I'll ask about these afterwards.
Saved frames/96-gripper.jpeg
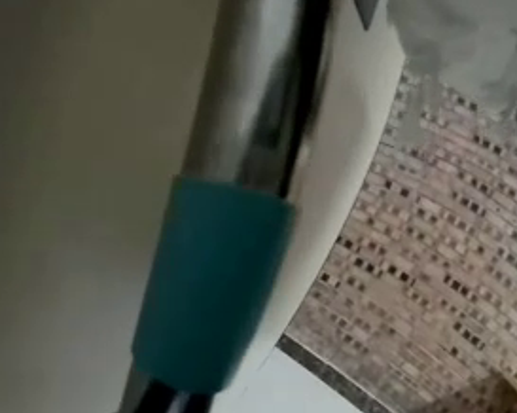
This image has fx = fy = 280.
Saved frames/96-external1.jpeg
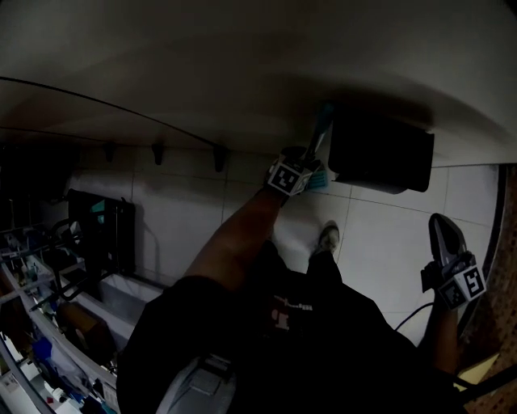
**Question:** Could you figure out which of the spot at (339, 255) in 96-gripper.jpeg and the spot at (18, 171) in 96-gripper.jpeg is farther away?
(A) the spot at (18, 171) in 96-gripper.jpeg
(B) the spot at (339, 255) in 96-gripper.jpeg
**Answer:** (B)

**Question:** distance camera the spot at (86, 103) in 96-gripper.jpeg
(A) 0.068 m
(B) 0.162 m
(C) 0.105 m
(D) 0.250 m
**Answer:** (C)

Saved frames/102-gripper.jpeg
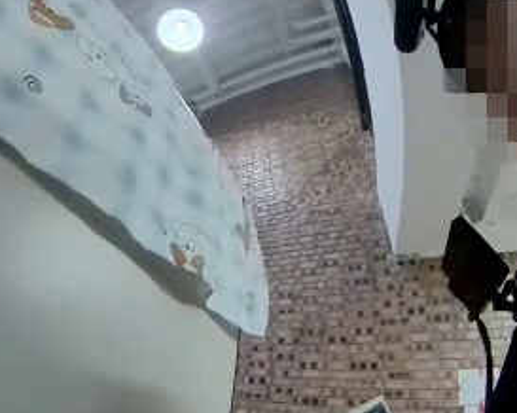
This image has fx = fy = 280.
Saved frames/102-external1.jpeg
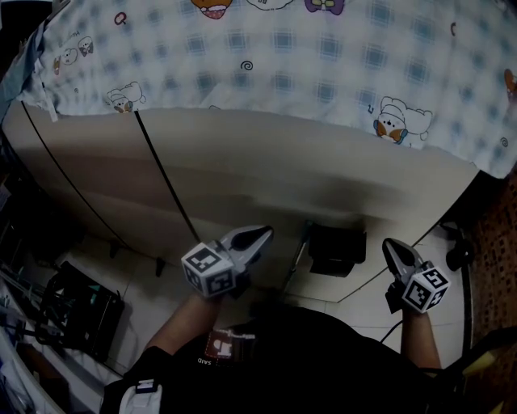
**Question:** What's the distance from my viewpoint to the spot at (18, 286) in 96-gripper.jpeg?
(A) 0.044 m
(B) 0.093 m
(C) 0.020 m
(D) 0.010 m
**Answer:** (B)

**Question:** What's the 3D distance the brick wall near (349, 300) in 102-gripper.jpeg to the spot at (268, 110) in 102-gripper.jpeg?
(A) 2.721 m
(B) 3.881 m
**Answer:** (A)

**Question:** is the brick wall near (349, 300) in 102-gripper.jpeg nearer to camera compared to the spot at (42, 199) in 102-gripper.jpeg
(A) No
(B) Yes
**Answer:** (A)

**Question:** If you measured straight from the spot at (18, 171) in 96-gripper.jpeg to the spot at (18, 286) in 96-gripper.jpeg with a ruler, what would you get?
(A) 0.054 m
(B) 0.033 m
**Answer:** (A)

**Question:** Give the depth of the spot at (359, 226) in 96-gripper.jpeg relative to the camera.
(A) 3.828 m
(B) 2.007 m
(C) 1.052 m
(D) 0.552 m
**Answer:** (B)

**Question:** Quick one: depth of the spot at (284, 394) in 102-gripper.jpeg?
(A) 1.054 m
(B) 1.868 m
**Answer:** (B)

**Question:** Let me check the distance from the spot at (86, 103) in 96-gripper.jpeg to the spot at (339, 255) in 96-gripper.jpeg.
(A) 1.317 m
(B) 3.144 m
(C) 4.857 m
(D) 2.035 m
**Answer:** (D)

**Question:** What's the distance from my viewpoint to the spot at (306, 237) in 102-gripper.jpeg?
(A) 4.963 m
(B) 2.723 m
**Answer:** (B)

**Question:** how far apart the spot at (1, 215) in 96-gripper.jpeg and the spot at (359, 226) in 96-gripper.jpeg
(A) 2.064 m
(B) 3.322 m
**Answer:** (A)

